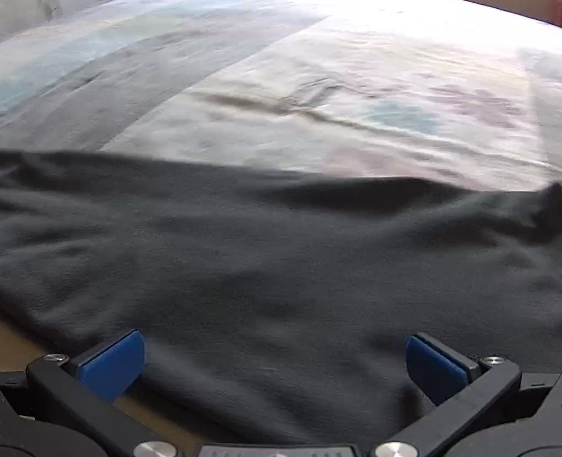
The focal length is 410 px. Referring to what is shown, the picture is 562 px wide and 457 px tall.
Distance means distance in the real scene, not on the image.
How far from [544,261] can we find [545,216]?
0.04 metres

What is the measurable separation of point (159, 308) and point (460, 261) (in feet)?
0.49

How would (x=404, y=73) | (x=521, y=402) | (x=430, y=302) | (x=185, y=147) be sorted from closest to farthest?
(x=521, y=402), (x=430, y=302), (x=185, y=147), (x=404, y=73)

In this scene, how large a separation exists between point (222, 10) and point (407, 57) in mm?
438

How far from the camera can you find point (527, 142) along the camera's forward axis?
0.33 meters

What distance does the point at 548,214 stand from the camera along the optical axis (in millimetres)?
220

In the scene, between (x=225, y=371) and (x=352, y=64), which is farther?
(x=352, y=64)

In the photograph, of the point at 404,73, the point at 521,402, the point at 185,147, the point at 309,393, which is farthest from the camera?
the point at 404,73

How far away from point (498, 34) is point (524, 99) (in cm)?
42.3

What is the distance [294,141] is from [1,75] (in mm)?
581

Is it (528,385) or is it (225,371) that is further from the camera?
(225,371)

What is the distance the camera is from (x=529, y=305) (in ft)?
0.57

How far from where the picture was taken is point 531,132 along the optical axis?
344mm

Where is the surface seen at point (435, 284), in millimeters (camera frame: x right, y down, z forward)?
(74, 27, 186)

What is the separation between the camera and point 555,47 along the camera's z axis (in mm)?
702

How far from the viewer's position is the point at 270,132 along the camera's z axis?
32.3 cm

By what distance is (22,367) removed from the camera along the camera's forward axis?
0.16 metres

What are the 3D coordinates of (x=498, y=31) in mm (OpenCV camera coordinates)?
(481, -440, 736)

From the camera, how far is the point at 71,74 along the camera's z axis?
19.02 inches

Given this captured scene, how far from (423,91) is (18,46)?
839 millimetres

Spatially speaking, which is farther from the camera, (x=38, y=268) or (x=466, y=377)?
(x=38, y=268)

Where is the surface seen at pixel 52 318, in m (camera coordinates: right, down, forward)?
(-0.109, 0.042, 0.170)

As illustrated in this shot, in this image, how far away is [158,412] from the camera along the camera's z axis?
0.15 metres
